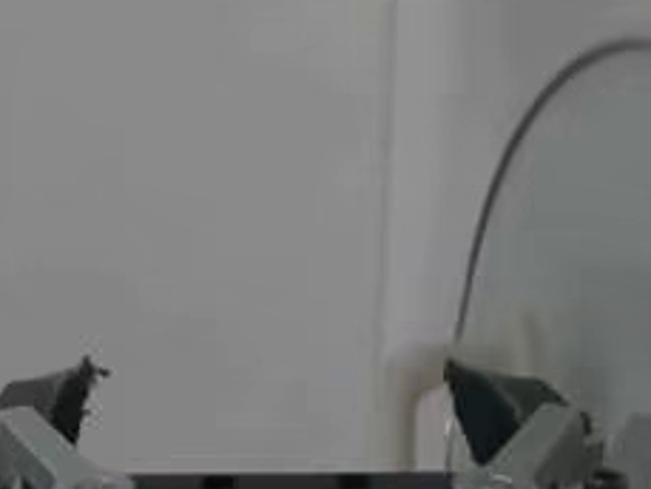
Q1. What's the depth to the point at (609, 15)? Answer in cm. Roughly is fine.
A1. 32 cm

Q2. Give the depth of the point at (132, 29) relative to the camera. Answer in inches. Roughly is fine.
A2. 24 in

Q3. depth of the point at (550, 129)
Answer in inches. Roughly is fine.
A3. 14 in

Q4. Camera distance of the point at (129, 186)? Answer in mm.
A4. 615 mm

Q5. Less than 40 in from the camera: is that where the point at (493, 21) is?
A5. yes

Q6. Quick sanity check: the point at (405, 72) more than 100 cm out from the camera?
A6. no

